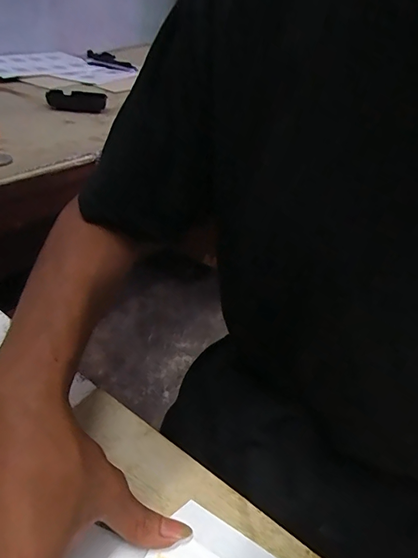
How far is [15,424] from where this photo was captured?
0.202 metres

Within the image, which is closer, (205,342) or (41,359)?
(41,359)

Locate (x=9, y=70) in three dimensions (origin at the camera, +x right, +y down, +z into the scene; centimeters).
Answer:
(-47.8, -49.8, 90.8)

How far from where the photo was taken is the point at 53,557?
0.187 metres

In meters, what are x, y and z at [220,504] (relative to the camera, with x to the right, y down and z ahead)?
(0.008, 0.159, 0.268)

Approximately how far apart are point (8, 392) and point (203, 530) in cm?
15.6

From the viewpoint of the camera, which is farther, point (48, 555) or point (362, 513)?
point (362, 513)

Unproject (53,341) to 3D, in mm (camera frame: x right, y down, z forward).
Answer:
(-100, 40, 244)

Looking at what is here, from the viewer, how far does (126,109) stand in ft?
1.048

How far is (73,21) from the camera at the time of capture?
1060 mm

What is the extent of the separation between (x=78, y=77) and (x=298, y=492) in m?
1.097

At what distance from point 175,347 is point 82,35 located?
3.295 feet

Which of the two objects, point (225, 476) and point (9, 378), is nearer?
point (9, 378)

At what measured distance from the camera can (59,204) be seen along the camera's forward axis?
57.3cm

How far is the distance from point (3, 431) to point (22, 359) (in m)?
0.043

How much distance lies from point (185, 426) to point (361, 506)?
17.3cm

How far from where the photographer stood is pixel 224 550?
0.246 m

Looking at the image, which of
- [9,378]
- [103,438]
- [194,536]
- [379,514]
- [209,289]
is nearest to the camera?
[9,378]

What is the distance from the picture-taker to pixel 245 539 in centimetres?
25.1

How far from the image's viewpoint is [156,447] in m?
0.297

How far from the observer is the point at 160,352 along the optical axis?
4.303 ft

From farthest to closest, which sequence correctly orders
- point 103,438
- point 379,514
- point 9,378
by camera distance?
point 379,514 > point 103,438 > point 9,378

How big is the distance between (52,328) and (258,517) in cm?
19.1
